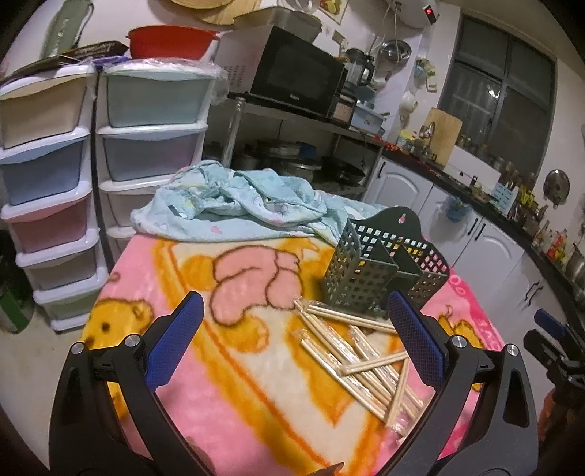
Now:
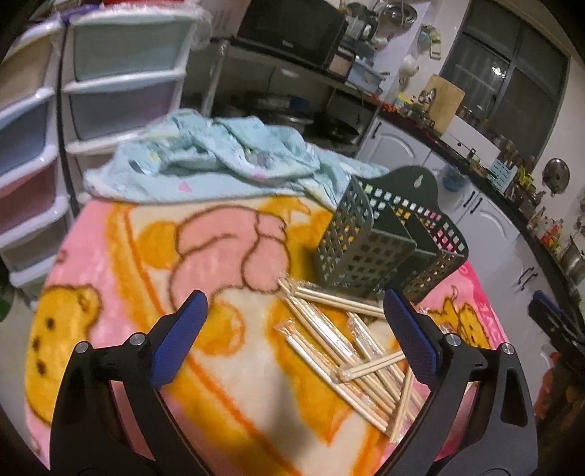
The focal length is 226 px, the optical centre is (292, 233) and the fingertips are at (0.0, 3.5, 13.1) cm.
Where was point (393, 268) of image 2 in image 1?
[382, 288]
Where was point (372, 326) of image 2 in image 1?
[370, 336]
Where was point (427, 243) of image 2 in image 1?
[411, 266]
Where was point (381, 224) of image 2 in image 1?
[372, 254]
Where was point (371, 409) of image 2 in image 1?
[370, 400]
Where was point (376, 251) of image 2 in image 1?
[367, 274]
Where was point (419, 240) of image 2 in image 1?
[404, 264]
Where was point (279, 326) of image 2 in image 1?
[294, 333]
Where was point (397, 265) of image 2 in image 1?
[386, 285]
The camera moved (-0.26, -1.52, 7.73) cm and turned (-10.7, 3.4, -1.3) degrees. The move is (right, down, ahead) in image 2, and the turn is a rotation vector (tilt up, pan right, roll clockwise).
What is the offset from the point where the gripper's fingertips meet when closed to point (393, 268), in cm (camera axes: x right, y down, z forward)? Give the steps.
In image 1: (382, 288)
Lens distortion: small
With the camera's turn undone = (382, 288) rotated by (10.7, -3.4, 1.3) degrees = (364, 246)
Shift in x = 364 - 393 = -29 px
Pixels from centre = 364 - 292 = 72 px
Depth = (focal length * move right - pixels from centre * move ahead) / shift = (226 * (-0.26) - 72 * 7.73) / (-29) = (-58.76 - 556.56) / (-29) = -615.32 / (-29) = 21.2 cm
Right of the camera ~ 10.3 cm
Down from the camera ~ 3.6 cm
From the fingertips = (right, down, depth) - fingertips = (10.3, 3.6, 21.2) - (0.0, 3.5, 13.1) = (10.3, 0.1, 8.1) cm
Would closing now pinch that exact spot? no
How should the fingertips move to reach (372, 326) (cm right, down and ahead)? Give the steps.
In image 1: (370, 336)
Lens distortion: too large to triangulate
Depth ~ 23.9 cm
Right of the camera ~ 9.5 cm
Down from the camera ~ 11.0 cm
From the fingertips = (right, down, depth) - fingertips = (9.5, 11.0, 23.9) - (0.0, 3.5, 13.1) = (9.5, 7.5, 10.8) cm
Would closing now pinch that exact spot? no
